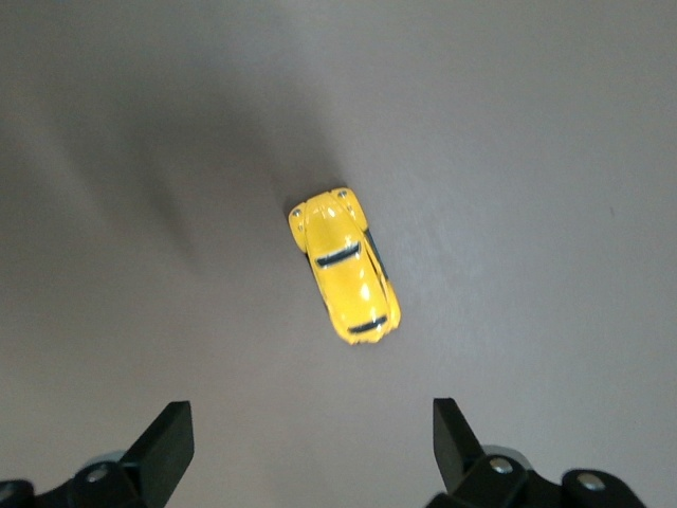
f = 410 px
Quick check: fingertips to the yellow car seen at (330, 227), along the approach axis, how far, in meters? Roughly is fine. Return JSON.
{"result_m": 0.09}
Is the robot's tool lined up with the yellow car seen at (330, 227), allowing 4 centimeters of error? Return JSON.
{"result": false}
